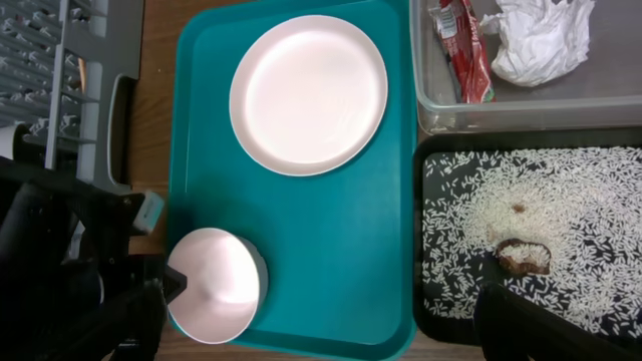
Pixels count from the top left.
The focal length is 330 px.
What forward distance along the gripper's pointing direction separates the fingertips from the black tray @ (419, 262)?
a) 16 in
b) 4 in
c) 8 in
c
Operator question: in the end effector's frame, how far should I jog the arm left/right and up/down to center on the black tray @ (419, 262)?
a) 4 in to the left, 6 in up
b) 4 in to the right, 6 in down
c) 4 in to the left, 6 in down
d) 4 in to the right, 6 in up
b
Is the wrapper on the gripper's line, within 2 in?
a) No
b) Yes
a
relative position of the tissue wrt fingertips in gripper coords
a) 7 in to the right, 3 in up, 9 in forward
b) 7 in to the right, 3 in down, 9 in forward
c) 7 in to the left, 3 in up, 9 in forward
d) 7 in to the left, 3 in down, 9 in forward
a
